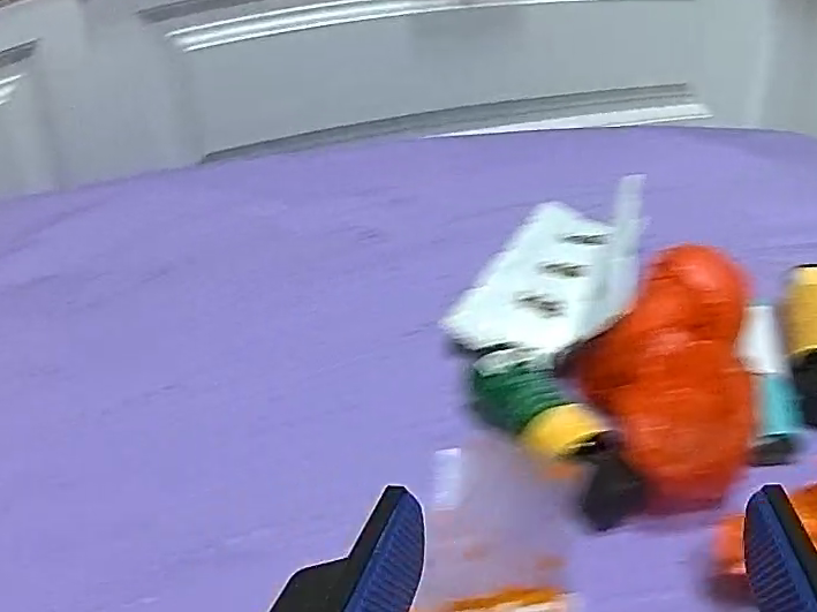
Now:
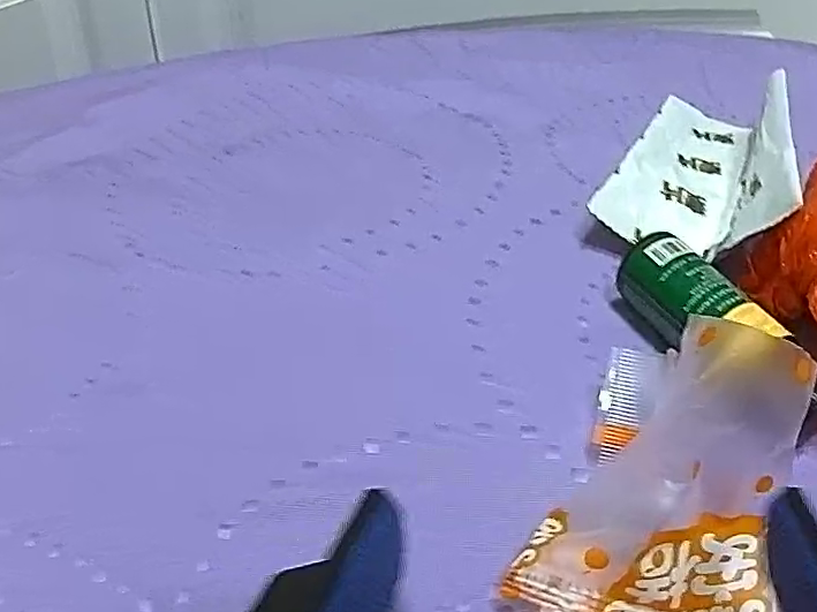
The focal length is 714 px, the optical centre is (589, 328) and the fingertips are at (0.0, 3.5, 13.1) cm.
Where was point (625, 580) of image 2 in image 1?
out of view
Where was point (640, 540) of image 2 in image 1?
[447, 606]
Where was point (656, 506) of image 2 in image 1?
[453, 581]
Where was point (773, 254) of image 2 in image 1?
[596, 358]
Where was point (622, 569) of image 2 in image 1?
out of view
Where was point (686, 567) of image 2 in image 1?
out of view
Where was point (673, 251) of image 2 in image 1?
[507, 361]
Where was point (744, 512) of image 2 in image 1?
[537, 586]
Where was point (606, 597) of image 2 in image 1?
out of view
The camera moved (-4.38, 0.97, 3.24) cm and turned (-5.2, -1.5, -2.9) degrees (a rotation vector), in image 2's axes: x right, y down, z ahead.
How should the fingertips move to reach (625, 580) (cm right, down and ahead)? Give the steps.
Same point in image 1: out of view, so can't triangulate
Estimated depth ≈ 13.4 cm
Right of the camera ≈ 0.7 cm
Down from the camera ≈ 5.0 cm
From the fingertips = (right, down, depth) − fingertips = (0.7, 5.0, 13.4) − (0.0, 3.5, 13.1) = (0.7, 1.5, 0.3) cm
Between the fingers? maybe
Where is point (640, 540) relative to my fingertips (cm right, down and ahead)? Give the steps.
Same point in image 1: (447, 606)
Lens distortion: too large to triangulate
Estimated depth ≈ 13.3 cm
Right of the camera ≈ 1.0 cm
Down from the camera ≈ 4.1 cm
From the fingertips = (right, down, depth) − fingertips = (1.0, 4.1, 13.3) − (0.0, 3.5, 13.1) = (1.0, 0.6, 0.2) cm
Between the fingers? yes
